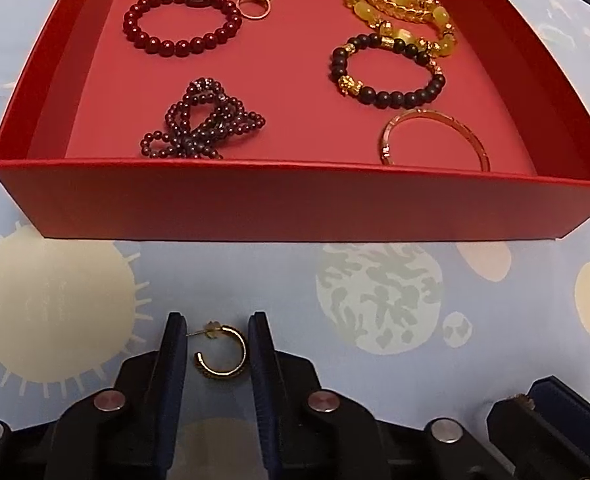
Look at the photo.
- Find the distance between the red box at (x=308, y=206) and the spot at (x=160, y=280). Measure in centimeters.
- 5.6 centimeters
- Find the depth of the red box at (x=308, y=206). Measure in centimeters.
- 12.2 centimeters
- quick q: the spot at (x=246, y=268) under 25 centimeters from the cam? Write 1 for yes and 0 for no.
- 1
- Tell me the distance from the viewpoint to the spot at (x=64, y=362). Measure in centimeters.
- 11.1 centimeters
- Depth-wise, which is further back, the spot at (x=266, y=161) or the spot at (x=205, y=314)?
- the spot at (x=205, y=314)
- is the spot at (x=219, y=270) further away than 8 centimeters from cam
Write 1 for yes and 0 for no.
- 1
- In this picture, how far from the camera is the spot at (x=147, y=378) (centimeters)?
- 8.0 centimeters
